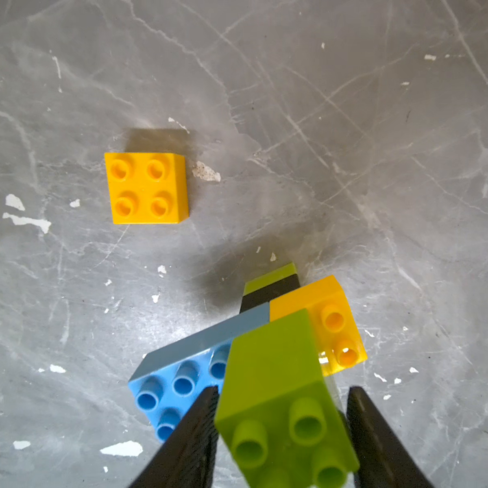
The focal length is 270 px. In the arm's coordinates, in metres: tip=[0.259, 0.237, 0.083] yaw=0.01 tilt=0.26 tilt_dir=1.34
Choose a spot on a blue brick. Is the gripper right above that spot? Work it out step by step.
Blue brick: at (181, 368)
Spot straight below the gripper: (281, 400)
Offset right in the picture ≈ -0.041 m
Offset up in the picture ≈ -0.003 m
Picture right, in the arm's axes = (cos(yaw), sin(yaw)) = (cos(0.01), sin(0.01)) = (1.000, 0.010)
Picture up, in the arm's axes = (-sin(yaw), cos(yaw)) = (-0.010, 1.000)
Move = offset right * picture right + offset up * picture up = -0.041 * (1.000, 0.010) + (-0.003) * (-0.010, 1.000) = (-0.041, -0.003) m
Target = tip + move = (0.259, 0.237) + (-0.041, -0.003) = (0.218, 0.234) m
Length of the move = sqrt((-0.041)^2 + (-0.003)^2) = 0.041 m
Lined up (within 0.02 m)? 0.041 >= 0.02, so no
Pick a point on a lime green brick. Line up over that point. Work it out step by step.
Lime green brick: at (279, 421)
Spot straight below the gripper: (281, 400)
Offset right in the picture ≈ -0.002 m
Offset up in the picture ≈ 0.013 m (measured parallel to the ground, though from here the point appears below the landing spot)
Picture right, in the arm's axes = (cos(yaw), sin(yaw)) = (cos(0.01), sin(0.01)) = (1.000, 0.010)
Picture up, in the arm's axes = (-sin(yaw), cos(yaw)) = (-0.010, 1.000)
Move = offset right * picture right + offset up * picture up = -0.002 * (1.000, 0.010) + 0.013 * (-0.010, 1.000) = (-0.002, 0.013) m
Target = tip + move = (0.259, 0.237) + (-0.002, 0.013) = (0.257, 0.250) m
Length of the move = sqrt((-0.002)^2 + 0.013^2) = 0.013 m
Lined up already (within 0.02 m)? 0.013 < 0.02, so yes
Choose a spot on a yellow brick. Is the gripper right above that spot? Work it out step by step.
Yellow brick: at (146, 177)
Spot straight below the gripper: (281, 400)
Offset right in the picture ≈ -0.062 m
Offset up in the picture ≈ 0.072 m
Picture right, in the arm's axes = (cos(yaw), sin(yaw)) = (cos(0.01), sin(0.01)) = (1.000, 0.010)
Picture up, in the arm's axes = (-sin(yaw), cos(yaw)) = (-0.010, 1.000)
Move = offset right * picture right + offset up * picture up = -0.062 * (1.000, 0.010) + 0.072 * (-0.010, 1.000) = (-0.063, 0.071) m
Target = tip + move = (0.259, 0.237) + (-0.063, 0.071) = (0.196, 0.308) m
Length of the move = sqrt((-0.063)^2 + 0.071^2) = 0.095 m
Lined up (within 0.02 m)? 0.095 >= 0.02, so no
